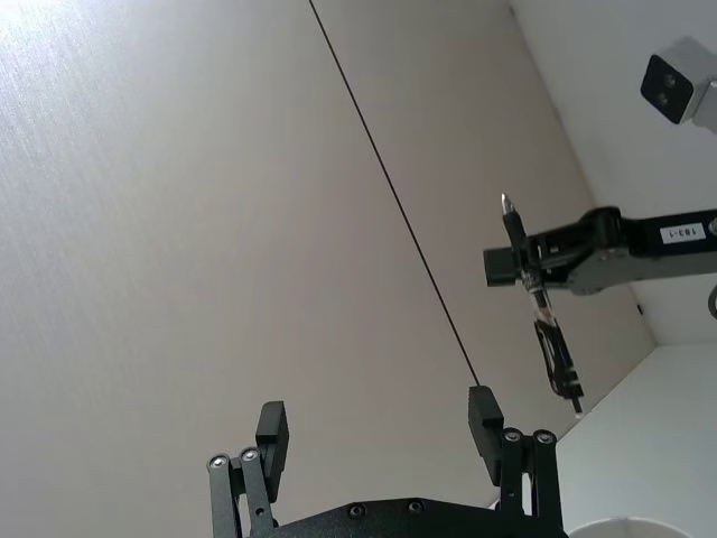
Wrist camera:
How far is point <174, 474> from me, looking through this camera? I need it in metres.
0.391
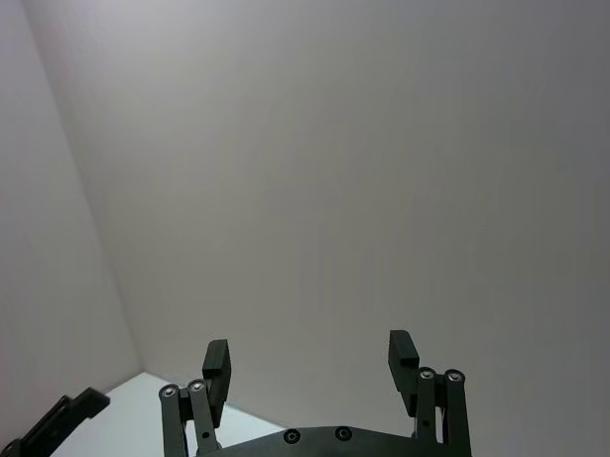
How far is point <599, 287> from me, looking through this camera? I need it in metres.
0.289
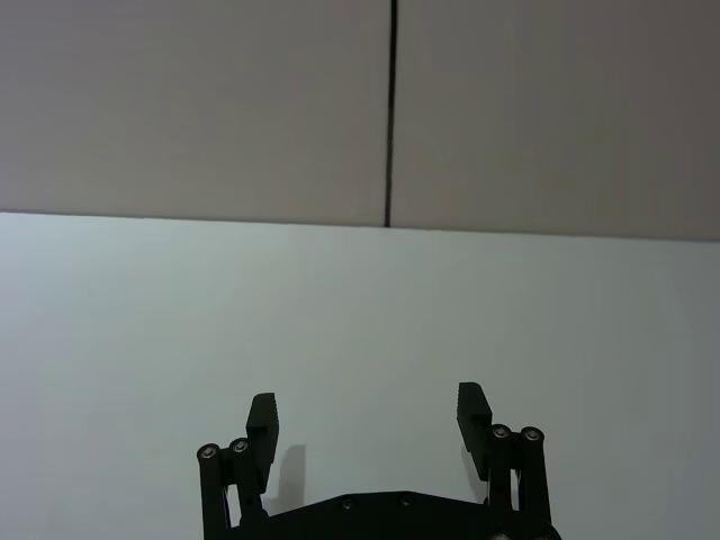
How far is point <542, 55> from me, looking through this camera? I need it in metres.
0.263
